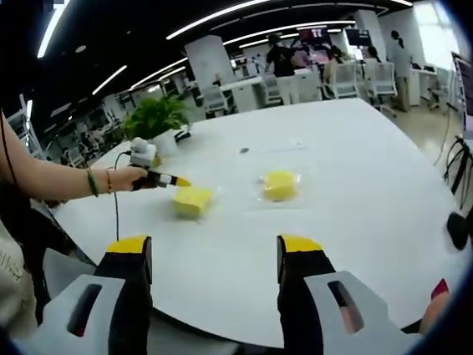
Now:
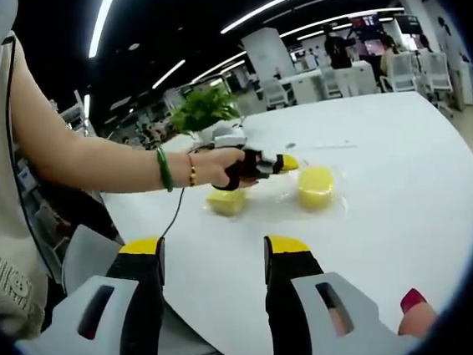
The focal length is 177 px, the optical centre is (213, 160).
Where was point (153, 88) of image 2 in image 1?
[93, 94]
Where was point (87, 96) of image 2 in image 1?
[30, 101]
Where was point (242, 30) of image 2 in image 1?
[188, 37]
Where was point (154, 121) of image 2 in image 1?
[92, 129]
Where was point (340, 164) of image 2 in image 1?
[296, 165]
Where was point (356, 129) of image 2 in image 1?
[305, 134]
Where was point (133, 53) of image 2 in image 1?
[79, 55]
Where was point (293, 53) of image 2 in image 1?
[234, 60]
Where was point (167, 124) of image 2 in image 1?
[105, 133]
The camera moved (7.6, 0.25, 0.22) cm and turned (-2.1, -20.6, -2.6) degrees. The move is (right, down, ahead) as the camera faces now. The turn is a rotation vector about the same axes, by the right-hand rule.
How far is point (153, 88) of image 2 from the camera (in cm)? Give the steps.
Same point in image 1: (93, 94)
Lens distortion: too large to triangulate
Depth ≈ 516.3 cm
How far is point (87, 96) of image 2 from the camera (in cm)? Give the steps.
Same point in image 1: (30, 101)
Lens distortion: too large to triangulate
Depth ≈ 355.5 cm
